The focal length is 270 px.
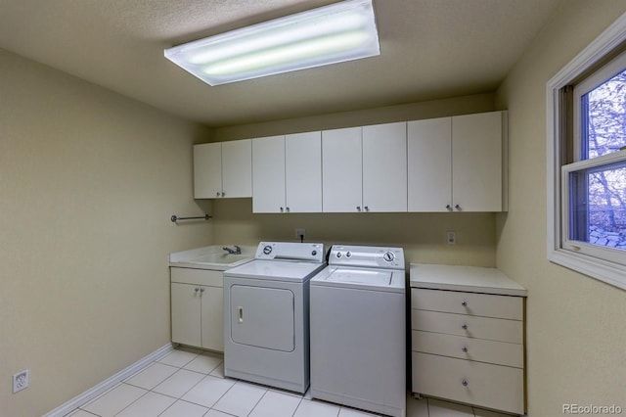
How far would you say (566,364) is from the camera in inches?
51.3

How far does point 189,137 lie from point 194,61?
5.00 ft

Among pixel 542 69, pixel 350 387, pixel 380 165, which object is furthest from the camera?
pixel 380 165

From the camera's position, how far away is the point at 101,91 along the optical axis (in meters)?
2.16

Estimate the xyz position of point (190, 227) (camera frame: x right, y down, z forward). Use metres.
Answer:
(-1.39, 0.22, 3.02)

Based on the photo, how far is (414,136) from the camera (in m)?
2.23

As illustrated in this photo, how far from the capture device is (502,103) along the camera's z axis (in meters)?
2.12

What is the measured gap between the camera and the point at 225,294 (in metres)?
2.28

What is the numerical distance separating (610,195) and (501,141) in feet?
3.32

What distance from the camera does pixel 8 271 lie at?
1.64m

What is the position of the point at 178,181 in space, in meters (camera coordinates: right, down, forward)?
(-1.45, -0.29, 2.88)

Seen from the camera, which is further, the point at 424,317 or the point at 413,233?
the point at 413,233

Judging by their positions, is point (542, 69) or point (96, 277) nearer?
point (542, 69)

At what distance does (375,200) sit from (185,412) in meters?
2.15

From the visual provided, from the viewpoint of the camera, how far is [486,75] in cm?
203

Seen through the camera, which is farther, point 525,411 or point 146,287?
point 146,287

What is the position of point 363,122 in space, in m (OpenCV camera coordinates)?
(0.51, -0.87, 2.71)

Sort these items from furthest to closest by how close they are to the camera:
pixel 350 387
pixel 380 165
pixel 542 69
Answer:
pixel 380 165, pixel 350 387, pixel 542 69

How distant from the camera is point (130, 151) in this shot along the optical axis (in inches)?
94.1

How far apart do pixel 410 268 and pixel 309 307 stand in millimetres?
967

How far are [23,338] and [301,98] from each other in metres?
2.61

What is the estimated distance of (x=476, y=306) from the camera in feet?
6.03

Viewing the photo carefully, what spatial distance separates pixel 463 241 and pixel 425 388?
1240 mm
